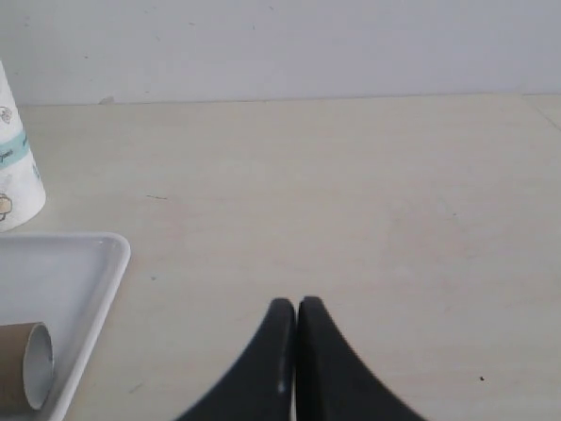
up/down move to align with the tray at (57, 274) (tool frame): down 4.1 in
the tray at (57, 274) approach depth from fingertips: 8.9 in
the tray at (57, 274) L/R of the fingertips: left
